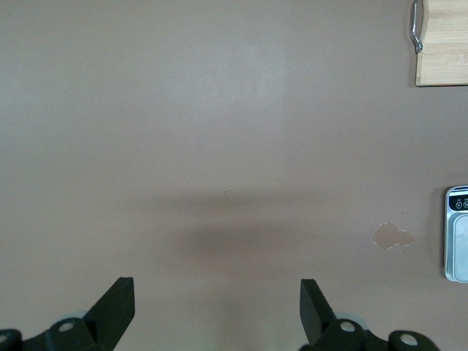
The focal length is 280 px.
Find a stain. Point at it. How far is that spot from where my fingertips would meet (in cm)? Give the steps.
Where the fingertips would meet: at (218, 285), depth ≈ 16.4 cm
Stain: at (389, 237), depth ≈ 59.4 cm
Ahead = object depth - fingertip depth = 59.4 - 16.4 = 43.0 cm
Right of the fingertips ≈ 33.4 cm
Down from the fingertips ≈ 6.1 cm
Distance = √(ahead² + right² + down²) = √(43.0² + 33.4² + 6.1²) = 54.8 cm
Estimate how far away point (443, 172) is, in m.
0.571
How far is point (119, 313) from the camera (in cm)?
13.3
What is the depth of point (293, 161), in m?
0.571
